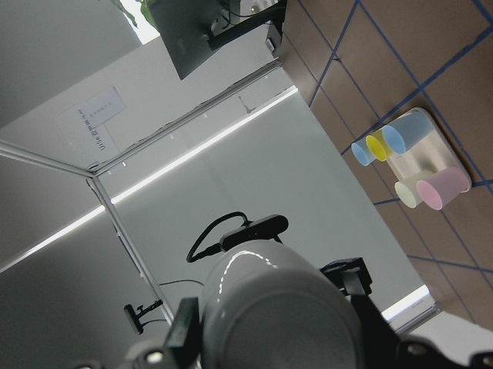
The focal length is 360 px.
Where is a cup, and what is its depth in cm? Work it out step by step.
Pixel: (411, 127)
Edge pixels: (387, 144), (428, 117)
Size in pixels = √((428 − 387)² + (144 − 117)²) = 49 px
True size ≈ 10.4 cm
Depth = focal length × true size / size in pixels = 360 × 10.4 / 49 = 76.4 cm
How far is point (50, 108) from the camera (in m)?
2.79
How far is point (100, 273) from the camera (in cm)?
261.5
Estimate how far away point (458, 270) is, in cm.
107.5
